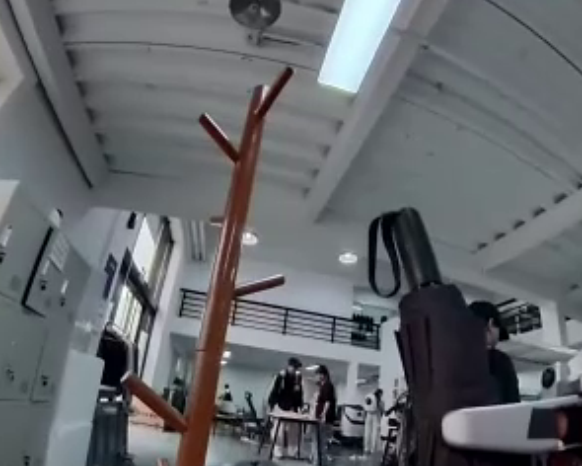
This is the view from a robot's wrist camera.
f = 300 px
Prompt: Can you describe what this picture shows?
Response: A brown wooden coat rack and a black folded umbrella stand out in front of a large indoor room with lockers on the left, people around a table in the background, and a railed balcony under a white ceiling.

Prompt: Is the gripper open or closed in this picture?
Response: I can't tell for sure, because only a white, finger-like part shows at the right edge.

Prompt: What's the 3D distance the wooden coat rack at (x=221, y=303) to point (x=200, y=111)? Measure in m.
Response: 1.95

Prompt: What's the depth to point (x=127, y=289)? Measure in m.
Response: 3.98

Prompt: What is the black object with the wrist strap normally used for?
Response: It looks like a folded umbrella, which is normally used to keep off the rain.

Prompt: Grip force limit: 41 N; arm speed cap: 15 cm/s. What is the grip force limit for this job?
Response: The grip force limit is 41 N.

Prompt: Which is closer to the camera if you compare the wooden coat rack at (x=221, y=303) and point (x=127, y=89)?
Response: wooden coat rack at (x=221, y=303)

